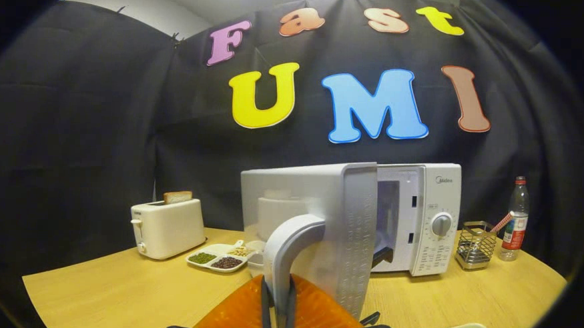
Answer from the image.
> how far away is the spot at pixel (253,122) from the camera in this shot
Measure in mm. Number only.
825
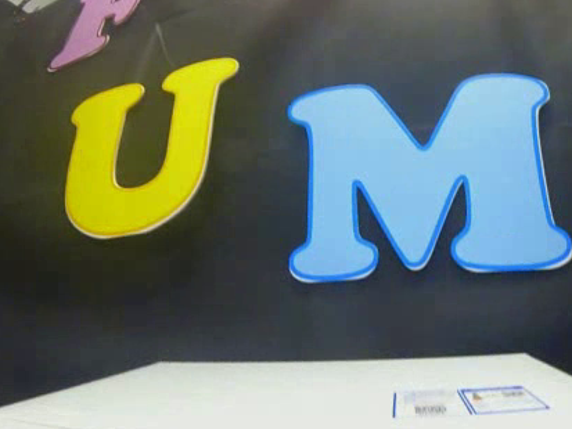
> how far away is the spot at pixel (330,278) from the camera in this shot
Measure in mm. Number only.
515
